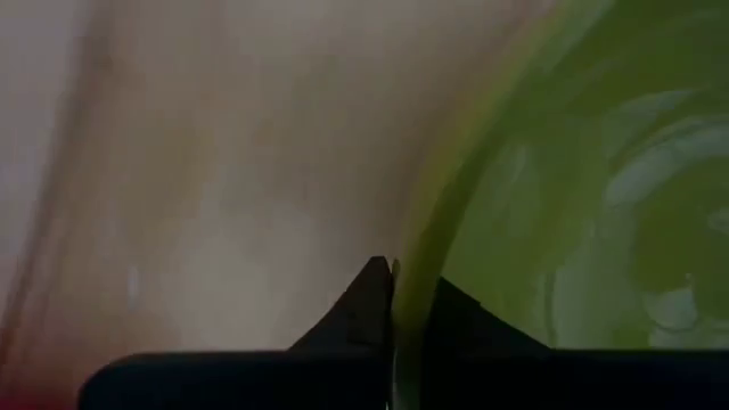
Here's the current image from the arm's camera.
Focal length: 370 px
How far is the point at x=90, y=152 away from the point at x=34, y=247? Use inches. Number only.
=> 1.6
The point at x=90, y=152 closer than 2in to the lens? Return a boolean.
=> False
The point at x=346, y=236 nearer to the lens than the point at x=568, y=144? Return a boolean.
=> False
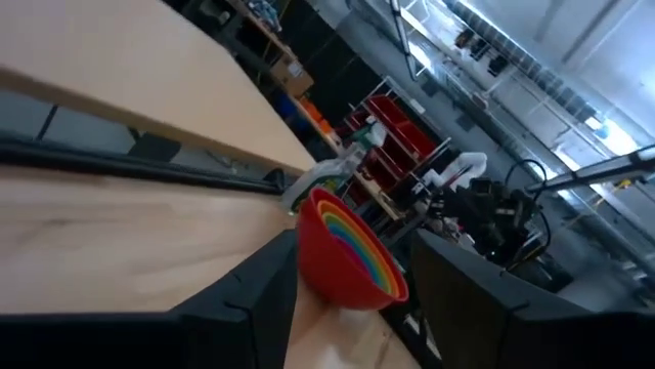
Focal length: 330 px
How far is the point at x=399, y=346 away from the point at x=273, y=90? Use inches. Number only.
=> 130.2
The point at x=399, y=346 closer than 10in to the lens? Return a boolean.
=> False
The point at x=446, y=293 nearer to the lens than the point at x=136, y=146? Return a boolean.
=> True
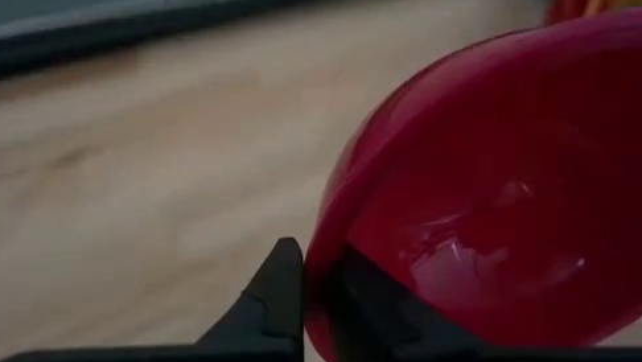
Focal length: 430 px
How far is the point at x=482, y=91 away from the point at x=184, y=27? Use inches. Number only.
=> 10.9
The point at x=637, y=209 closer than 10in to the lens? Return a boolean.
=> True
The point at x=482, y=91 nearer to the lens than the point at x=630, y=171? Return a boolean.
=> True
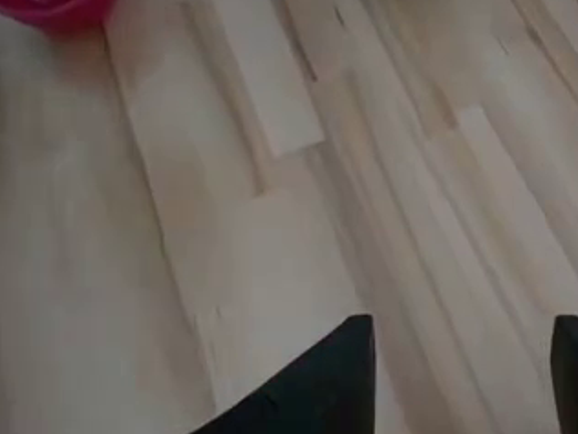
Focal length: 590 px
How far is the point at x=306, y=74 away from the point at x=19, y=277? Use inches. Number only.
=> 10.1
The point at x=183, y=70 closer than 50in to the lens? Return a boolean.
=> True
